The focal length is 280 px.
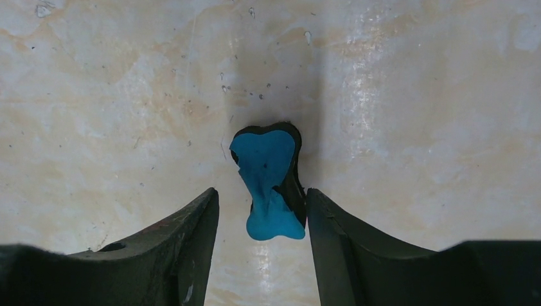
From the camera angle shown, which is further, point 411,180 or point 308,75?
point 411,180

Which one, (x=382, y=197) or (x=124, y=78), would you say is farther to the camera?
(x=382, y=197)

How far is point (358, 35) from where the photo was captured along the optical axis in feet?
0.456

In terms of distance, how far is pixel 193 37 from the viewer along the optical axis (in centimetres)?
14.6

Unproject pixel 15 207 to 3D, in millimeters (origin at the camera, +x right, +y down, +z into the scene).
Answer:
(-196, 42, 212)

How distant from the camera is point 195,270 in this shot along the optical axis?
99 millimetres

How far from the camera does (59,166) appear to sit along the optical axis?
0.625ft

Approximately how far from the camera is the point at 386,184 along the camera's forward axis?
0.177 m

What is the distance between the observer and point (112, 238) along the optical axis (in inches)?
8.63

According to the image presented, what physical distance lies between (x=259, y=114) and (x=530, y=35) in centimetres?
14.0

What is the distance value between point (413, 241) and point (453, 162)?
6.6 centimetres

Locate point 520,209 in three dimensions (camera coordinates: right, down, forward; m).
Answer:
(0.162, 0.036, 0.177)

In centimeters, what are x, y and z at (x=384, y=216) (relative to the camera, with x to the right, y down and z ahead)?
(7.8, 4.4, 18.9)

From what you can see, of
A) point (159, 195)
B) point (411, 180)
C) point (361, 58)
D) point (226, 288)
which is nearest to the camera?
point (361, 58)

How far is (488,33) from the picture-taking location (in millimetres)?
133

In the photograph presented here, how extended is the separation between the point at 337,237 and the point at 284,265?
0.487 feet

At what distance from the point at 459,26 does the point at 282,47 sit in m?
0.086

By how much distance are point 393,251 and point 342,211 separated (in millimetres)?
41

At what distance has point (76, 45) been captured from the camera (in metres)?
0.152

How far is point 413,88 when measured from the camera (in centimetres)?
14.9

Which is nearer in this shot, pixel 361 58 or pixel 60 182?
pixel 361 58

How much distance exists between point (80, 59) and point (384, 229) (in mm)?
219

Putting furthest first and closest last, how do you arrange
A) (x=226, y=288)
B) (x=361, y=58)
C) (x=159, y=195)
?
(x=226, y=288), (x=159, y=195), (x=361, y=58)
